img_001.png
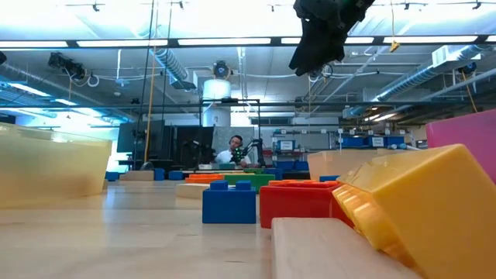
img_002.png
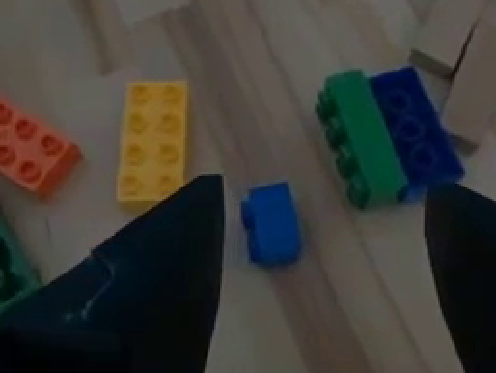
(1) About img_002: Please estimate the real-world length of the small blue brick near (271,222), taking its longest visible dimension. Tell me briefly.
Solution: Best guess, 35mm.
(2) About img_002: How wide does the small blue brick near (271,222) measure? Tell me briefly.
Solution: Somewhere near 25mm.
